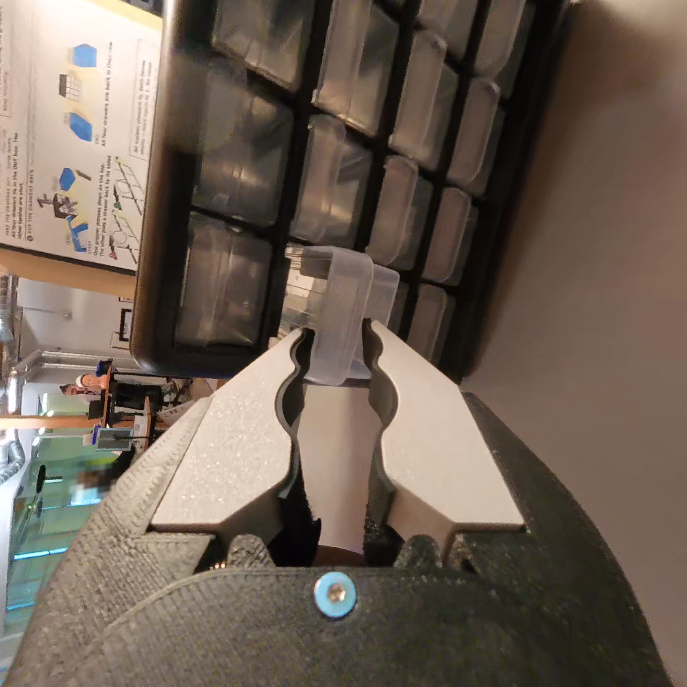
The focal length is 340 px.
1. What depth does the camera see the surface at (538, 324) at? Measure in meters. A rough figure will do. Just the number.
0.22
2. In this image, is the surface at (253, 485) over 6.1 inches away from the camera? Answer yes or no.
No.
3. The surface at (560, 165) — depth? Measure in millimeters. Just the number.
223
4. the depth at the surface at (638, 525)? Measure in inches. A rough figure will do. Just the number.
6
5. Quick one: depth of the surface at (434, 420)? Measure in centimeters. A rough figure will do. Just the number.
9
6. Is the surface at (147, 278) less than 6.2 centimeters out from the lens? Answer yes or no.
No.
